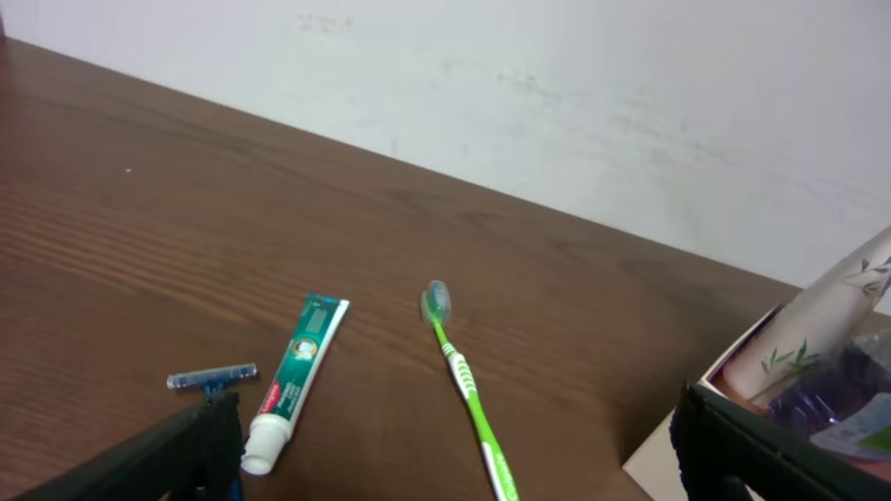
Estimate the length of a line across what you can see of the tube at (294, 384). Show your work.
True size ~ 2.0 cm
Edges: (275, 376), (306, 390)
Size in pixels = sqrt((306 - 275)**2 + (390 - 376)**2) = 34 px
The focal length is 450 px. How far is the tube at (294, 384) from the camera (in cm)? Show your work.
Depth = focal length * true size / size in pixels = 450 * 2.0 / 34 = 26.5 cm
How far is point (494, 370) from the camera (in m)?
0.344
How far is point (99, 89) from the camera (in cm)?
52.1
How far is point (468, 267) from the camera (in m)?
0.448
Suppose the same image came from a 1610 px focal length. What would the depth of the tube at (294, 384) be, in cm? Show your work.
Depth = focal length * true size / size in pixels = 1610 * 2.0 / 34 = 94.7 cm
